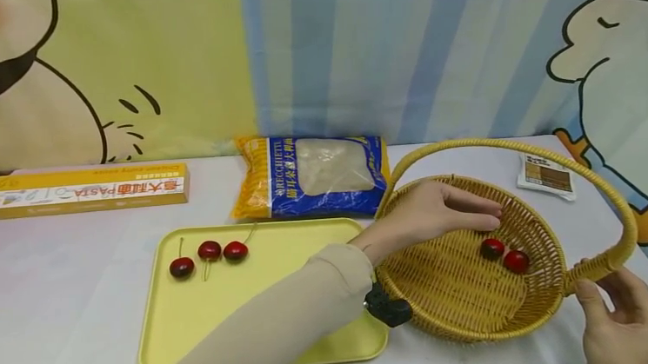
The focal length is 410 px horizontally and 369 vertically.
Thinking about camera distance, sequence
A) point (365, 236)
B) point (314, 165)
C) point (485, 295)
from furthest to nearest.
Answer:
point (314, 165)
point (485, 295)
point (365, 236)

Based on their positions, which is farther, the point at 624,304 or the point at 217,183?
the point at 217,183

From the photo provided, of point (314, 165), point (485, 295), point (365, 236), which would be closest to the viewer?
point (365, 236)

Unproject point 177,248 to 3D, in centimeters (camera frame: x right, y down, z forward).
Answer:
(-21.2, 10.6, 59.5)

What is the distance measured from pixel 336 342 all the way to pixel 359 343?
29 mm

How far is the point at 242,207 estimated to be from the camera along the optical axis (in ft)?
1.993

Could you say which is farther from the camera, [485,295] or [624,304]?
[485,295]

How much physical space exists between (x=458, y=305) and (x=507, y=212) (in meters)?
0.172

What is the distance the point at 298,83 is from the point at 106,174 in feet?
1.109

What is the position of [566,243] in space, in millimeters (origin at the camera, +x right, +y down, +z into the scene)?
(417, 118, 711)

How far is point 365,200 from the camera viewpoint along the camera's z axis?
0.635 meters

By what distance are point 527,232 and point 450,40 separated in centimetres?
33.4

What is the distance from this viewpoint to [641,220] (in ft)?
2.190

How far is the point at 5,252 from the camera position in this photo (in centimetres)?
58.3

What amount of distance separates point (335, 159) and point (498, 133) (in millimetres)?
341

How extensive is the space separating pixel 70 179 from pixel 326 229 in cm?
40.1

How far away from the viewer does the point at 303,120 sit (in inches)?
26.38

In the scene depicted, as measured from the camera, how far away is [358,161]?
0.666m

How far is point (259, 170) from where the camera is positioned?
0.636m

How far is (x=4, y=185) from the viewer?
2.010 ft

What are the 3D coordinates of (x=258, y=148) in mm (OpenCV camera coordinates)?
(-108, -61, 668)

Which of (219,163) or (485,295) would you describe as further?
(219,163)

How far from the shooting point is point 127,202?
627 millimetres
